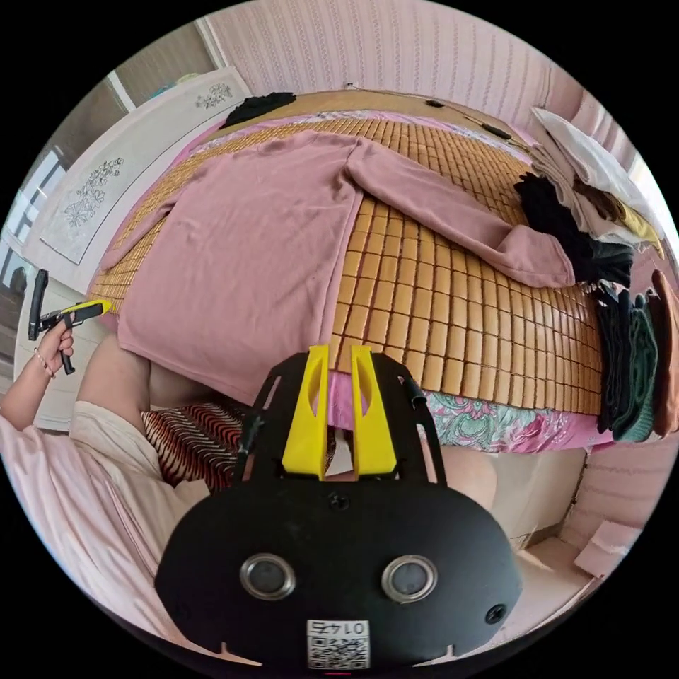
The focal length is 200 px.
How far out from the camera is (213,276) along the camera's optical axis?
292 millimetres

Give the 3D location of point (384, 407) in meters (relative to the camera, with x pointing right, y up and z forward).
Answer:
(0.018, -0.025, 0.078)

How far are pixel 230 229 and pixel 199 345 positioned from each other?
23.7 cm

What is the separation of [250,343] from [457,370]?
0.908ft

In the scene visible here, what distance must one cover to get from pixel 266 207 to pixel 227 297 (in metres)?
0.21

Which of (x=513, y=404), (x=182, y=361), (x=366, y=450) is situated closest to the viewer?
(x=366, y=450)

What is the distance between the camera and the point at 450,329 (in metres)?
0.24

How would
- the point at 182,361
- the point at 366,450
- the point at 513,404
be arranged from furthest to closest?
the point at 182,361
the point at 513,404
the point at 366,450

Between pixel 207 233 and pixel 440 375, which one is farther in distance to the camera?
pixel 207 233

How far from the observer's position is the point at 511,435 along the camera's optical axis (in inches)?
8.32

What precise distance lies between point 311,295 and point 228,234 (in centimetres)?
24.2

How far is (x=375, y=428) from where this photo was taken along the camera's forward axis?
70 mm

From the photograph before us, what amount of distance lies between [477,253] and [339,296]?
0.23 meters

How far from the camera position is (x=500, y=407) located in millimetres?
214

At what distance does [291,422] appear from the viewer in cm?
7.2

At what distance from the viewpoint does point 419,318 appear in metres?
0.25

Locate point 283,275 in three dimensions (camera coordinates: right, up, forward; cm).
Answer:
(-8.6, 10.5, 27.6)

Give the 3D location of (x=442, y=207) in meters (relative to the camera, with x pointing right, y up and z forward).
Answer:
(0.186, 0.255, 0.286)

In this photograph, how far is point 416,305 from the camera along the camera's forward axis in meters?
0.25

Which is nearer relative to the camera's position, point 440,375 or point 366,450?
point 366,450

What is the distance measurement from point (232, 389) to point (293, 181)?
0.45 meters

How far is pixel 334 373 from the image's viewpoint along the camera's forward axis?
0.25 meters

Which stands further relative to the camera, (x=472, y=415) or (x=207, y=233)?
(x=207, y=233)
